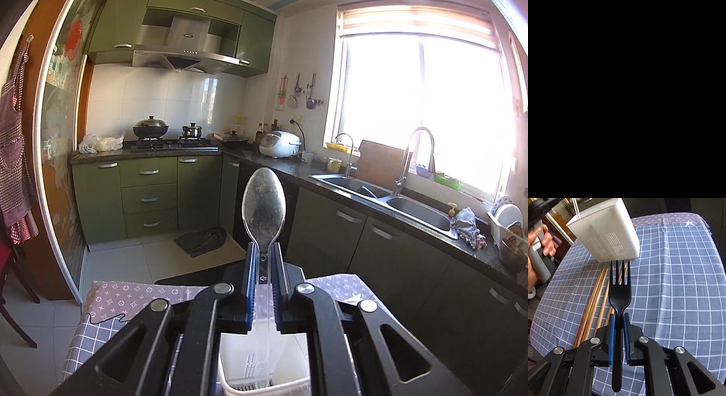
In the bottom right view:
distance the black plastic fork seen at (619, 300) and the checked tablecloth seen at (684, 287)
15.5 centimeters
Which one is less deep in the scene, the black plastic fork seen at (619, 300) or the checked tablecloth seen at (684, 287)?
The black plastic fork
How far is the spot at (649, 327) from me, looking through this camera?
20.8 centimeters
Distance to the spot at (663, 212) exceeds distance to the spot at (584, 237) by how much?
120.3 centimeters
